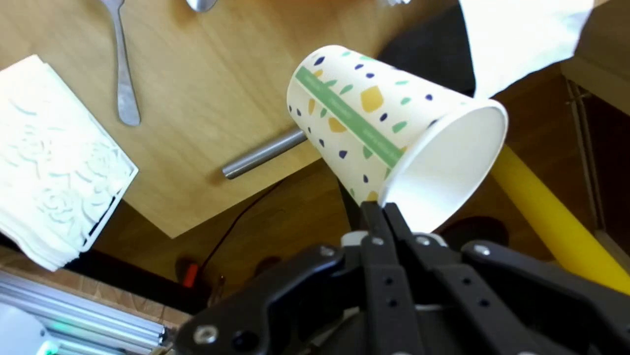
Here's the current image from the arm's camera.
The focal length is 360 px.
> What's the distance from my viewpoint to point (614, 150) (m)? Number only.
1.347
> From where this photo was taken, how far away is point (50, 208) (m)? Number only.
0.341
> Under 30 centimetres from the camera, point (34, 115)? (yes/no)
no
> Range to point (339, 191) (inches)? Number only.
57.7
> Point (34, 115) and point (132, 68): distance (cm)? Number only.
10.5
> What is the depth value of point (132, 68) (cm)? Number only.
40.0
